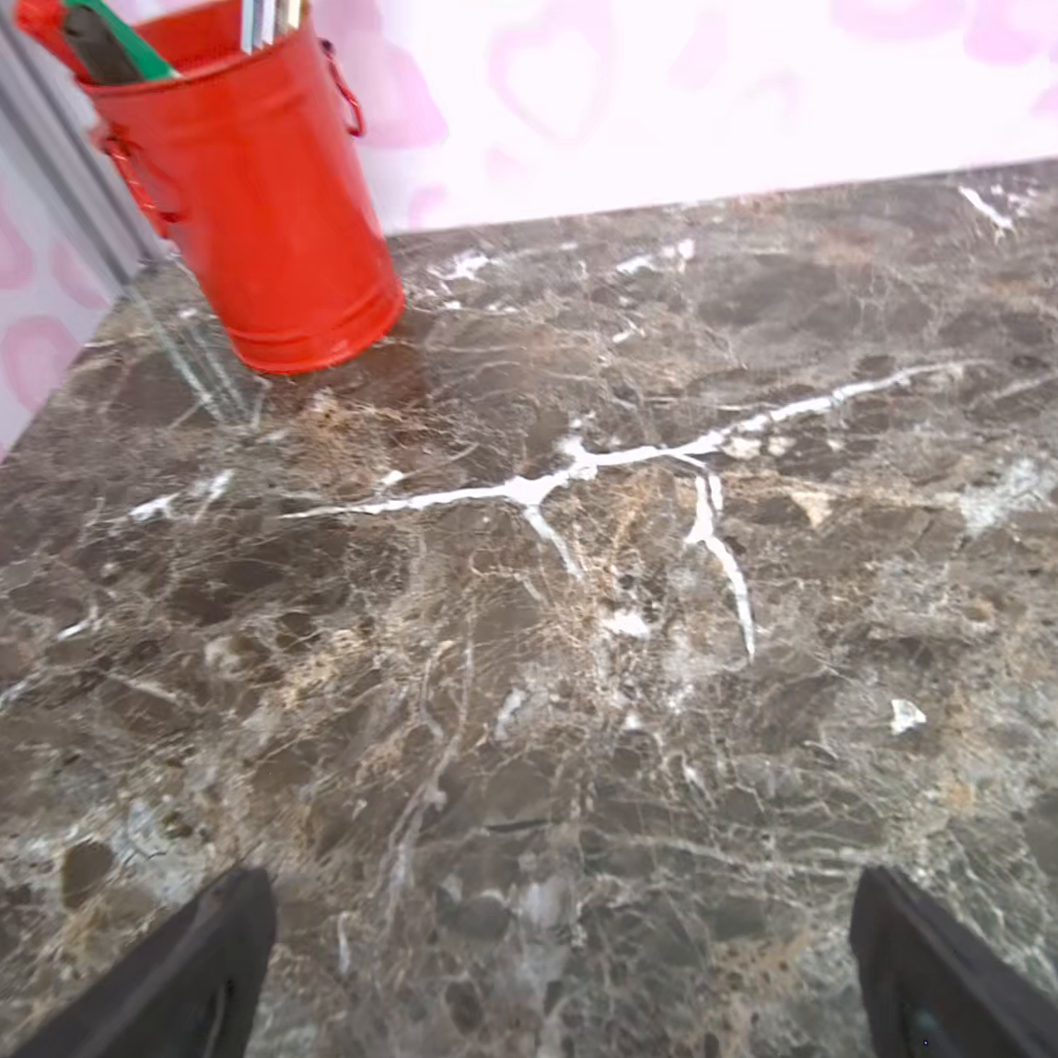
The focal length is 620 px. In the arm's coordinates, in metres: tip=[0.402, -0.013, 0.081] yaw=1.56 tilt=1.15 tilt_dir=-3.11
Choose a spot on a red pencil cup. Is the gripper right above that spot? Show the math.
Red pencil cup: pixel (268, 191)
Going straight down, the gripper lands at: (585, 970)
Offset right in the image ≈ -0.115 m
Offset up in the image ≈ 0.238 m
Image right, in the arm's axes = (cos(yaw), sin(yaw)) = (cos(1.56), sin(1.56)) = (0.011, 1.000)
Image up, in the arm's axes = (-sin(yaw), cos(yaw)) = (-1.000, 0.011)
Move = offset right × image right + offset up × image up = -0.115 × (0.011, 1.000) + 0.238 × (-1.000, 0.011) = (-0.239, -0.112) m
Target = tip + move = (0.402, -0.013) + (-0.239, -0.112) = (0.163, -0.125) m
Length of the move = √((-0.239)² + (-0.112)²) = 0.264 m
Lined up (within 0.02 m)? 0.264 ≥ 0.02, so no
